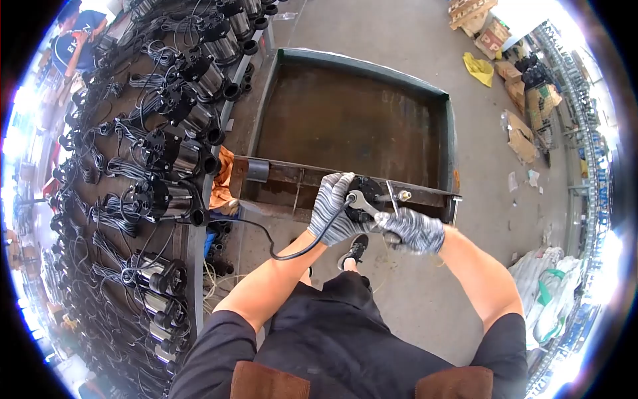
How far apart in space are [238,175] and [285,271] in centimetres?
32.4

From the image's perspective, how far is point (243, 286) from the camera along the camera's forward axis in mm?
328

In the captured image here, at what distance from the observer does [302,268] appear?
1.284 ft

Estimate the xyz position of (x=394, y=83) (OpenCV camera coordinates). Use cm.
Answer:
(33.3, -46.4, 70.1)

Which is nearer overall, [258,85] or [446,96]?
[258,85]

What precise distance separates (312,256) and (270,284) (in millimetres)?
103

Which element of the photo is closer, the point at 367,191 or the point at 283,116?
the point at 367,191

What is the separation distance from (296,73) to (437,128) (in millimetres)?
621

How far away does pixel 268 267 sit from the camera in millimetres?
363

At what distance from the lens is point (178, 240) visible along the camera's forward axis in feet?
1.791

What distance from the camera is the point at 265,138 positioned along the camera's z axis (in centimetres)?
75.4

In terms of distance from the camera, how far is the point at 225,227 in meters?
1.289

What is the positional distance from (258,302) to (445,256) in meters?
0.349

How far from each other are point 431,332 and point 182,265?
1.959 metres

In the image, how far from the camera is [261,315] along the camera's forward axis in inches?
12.58

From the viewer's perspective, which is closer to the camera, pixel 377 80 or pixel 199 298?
pixel 199 298

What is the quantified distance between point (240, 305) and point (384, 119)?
775mm

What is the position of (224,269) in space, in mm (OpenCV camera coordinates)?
(-628, 511, 1274)

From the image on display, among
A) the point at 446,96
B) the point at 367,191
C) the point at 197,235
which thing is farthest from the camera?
the point at 446,96

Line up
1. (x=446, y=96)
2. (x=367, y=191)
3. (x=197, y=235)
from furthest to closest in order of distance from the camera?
(x=446, y=96) → (x=197, y=235) → (x=367, y=191)

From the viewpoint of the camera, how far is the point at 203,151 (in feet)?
1.723

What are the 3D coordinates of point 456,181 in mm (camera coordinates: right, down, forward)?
(515, -53, 608)

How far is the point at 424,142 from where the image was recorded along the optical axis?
733 millimetres
